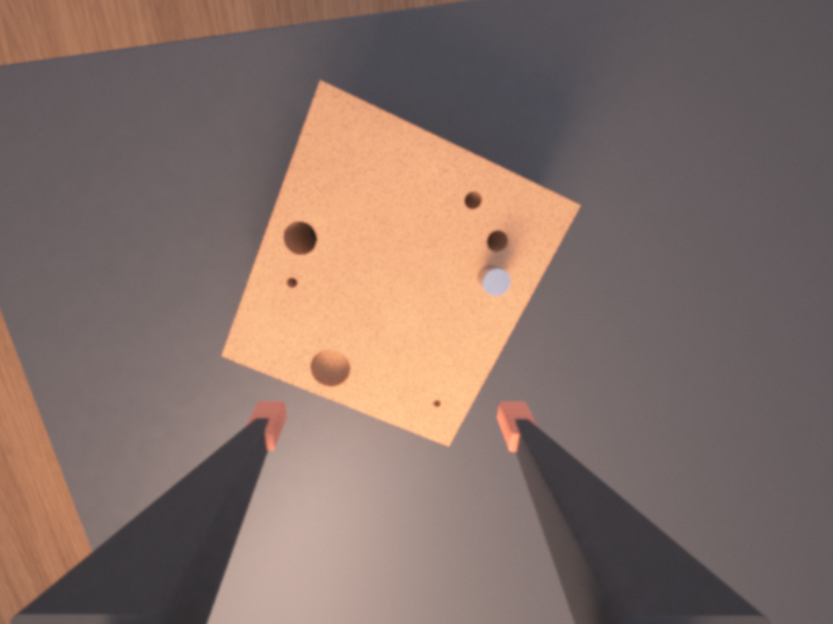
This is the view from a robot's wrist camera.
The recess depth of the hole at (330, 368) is 1.0 cm.
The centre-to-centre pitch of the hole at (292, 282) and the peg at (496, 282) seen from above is 12.6 cm.
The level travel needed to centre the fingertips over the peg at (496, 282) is 6.7 cm.
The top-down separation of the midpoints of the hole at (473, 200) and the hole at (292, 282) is 12.4 cm.
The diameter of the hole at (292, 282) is 0.7 cm.
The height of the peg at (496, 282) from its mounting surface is 1.6 cm.
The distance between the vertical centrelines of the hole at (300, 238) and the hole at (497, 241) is 12.2 cm.
